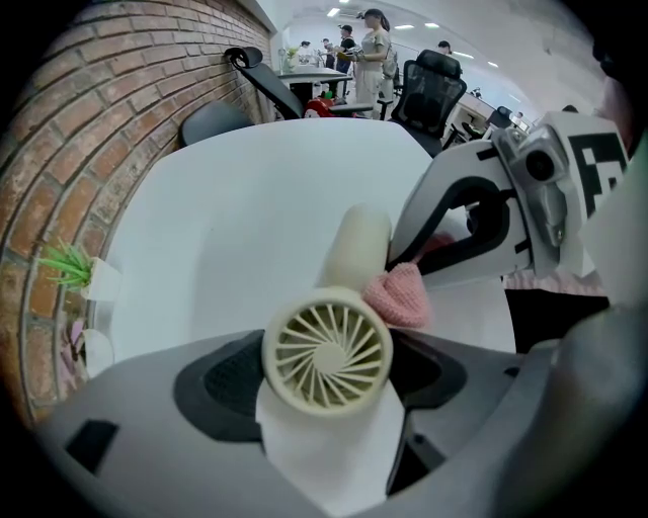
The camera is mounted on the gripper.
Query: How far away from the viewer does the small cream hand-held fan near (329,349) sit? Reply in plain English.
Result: From the viewpoint of this photo, the small cream hand-held fan near (329,349) is 2.6 inches away.
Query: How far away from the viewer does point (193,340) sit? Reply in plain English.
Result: From the viewpoint of this photo, point (193,340) is 3.9 inches away.
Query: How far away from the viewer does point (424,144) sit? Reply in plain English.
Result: From the viewpoint of this photo, point (424,144) is 30.4 inches away.
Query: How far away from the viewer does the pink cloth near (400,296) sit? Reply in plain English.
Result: From the viewpoint of this photo, the pink cloth near (400,296) is 3.3 inches away.
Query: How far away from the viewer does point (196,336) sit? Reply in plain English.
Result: From the viewpoint of this photo, point (196,336) is 3.9 inches away.
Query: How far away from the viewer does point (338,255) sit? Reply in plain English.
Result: From the viewpoint of this photo, point (338,255) is 3.7 inches away.
